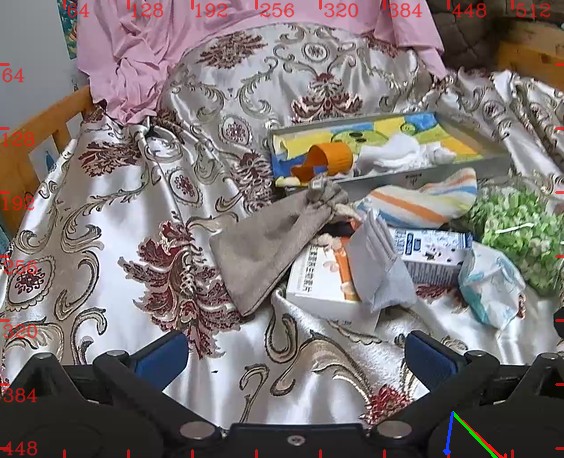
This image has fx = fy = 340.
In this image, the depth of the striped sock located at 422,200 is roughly 0.345 m.
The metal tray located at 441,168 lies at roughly 0.411 m from the camera.
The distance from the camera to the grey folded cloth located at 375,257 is 0.260 m.
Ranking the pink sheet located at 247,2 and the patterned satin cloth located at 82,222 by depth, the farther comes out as the pink sheet.
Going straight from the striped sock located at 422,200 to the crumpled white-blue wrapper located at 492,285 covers 0.127 m.
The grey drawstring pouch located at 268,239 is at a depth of 0.306 m.
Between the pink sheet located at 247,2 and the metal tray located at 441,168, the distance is 0.847 m.
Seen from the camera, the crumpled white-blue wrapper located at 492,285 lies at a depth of 0.252 m.
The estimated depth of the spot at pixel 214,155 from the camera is 0.538 m.
